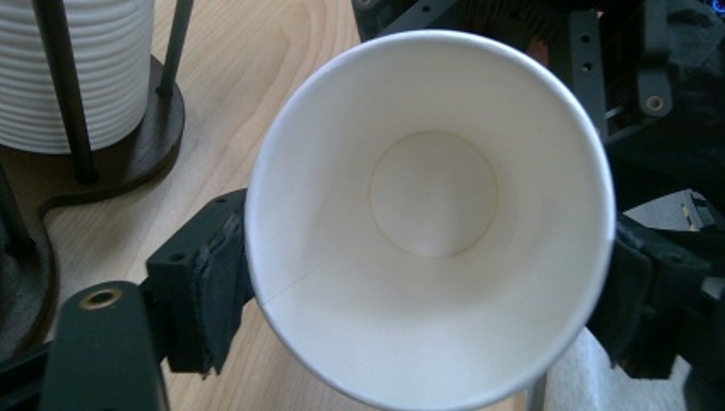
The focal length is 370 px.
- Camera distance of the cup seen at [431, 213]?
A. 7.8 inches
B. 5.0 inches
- B
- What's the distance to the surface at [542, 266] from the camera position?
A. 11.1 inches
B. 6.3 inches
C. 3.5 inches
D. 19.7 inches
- C
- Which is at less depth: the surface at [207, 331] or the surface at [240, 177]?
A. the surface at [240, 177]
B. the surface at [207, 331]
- B
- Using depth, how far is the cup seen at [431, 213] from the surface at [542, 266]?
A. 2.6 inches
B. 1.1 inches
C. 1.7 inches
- C
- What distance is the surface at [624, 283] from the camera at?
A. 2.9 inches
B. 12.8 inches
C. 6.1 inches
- A
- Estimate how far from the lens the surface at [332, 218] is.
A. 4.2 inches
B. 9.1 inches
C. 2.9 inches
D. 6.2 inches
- A
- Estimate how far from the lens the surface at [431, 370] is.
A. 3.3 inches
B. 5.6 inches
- A
